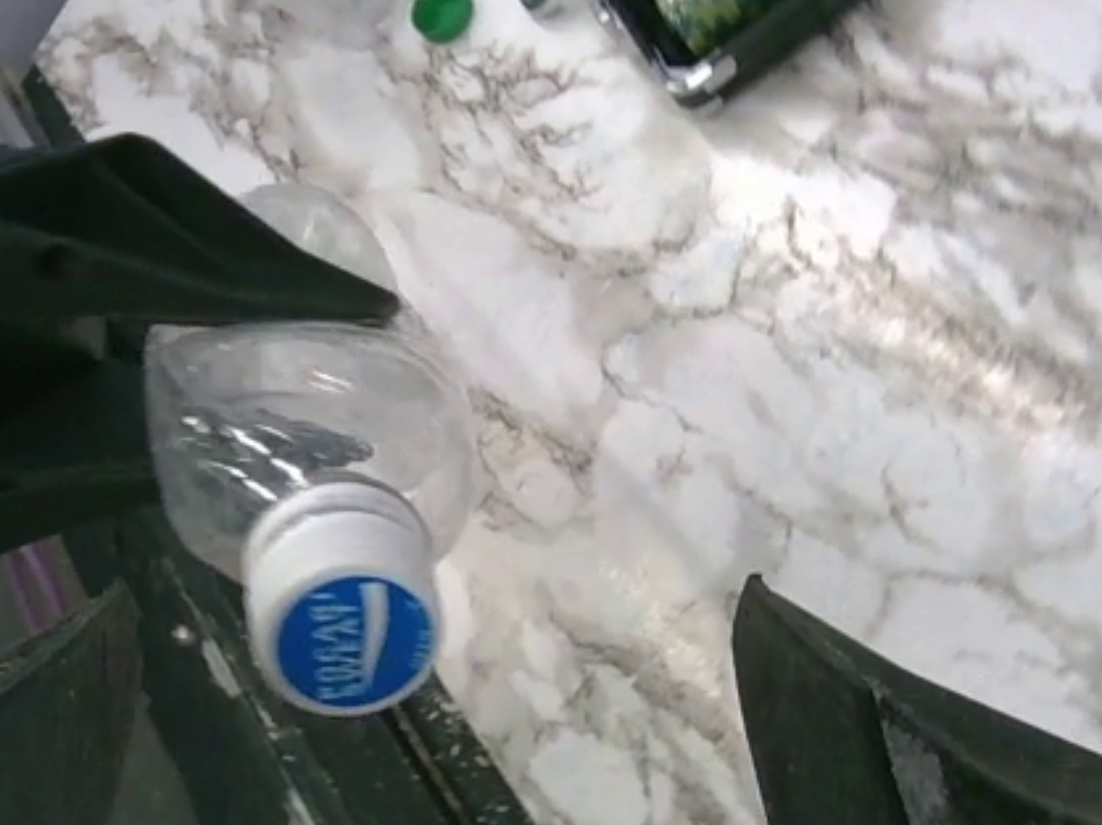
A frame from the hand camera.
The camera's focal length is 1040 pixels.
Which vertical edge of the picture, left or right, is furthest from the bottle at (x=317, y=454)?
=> Right
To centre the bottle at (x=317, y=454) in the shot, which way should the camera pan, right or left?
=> Left
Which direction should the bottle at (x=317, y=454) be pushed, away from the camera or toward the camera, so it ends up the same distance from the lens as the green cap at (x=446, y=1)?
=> Away from the camera
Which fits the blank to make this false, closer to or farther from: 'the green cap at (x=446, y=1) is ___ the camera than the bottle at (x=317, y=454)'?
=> Closer to
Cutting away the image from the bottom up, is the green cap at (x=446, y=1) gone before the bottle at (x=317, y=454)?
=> No
